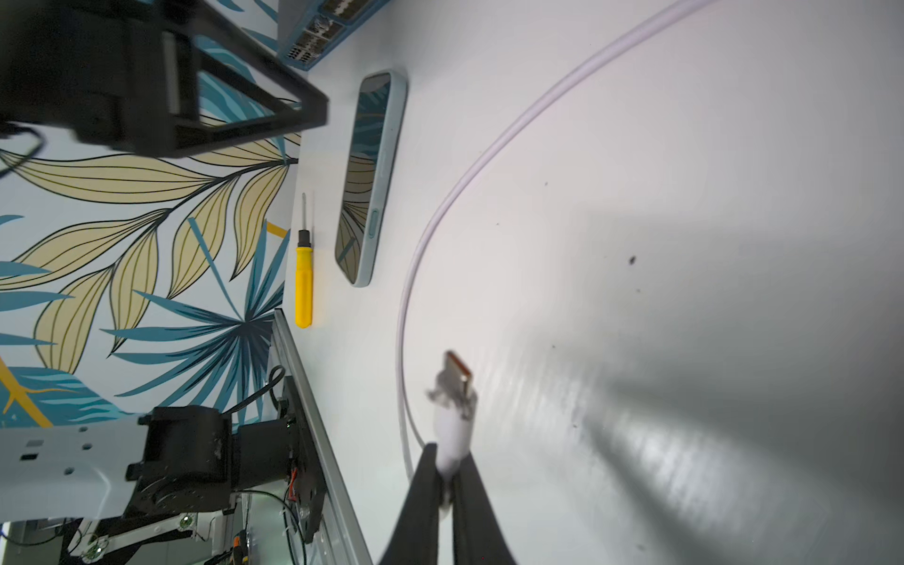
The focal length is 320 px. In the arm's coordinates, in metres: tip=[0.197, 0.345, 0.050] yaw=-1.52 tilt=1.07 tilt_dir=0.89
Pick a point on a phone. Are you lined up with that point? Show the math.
Phone: at (368, 176)
Where the gripper would land if lowered straight down: (533, 436)
Offset right in the image ≈ -0.128 m
Offset up in the image ≈ 0.140 m
Image right, in the arm's axes = (cos(yaw), sin(yaw)) = (cos(-1.52), sin(-1.52)) = (0.051, -0.999)
Image up, in the arm's axes = (-sin(yaw), cos(yaw)) = (0.999, 0.051)
Move = offset right × image right + offset up × image up = -0.128 × (0.051, -0.999) + 0.140 × (0.999, 0.051) = (0.133, 0.135) m
New position = tip + move = (0.197, 0.345) + (0.133, 0.135) = (0.330, 0.480) m
Length of the move = √(0.133² + 0.135²) = 0.190 m
Lined up (within 0.02 m)? 0.190 ≥ 0.02, so no
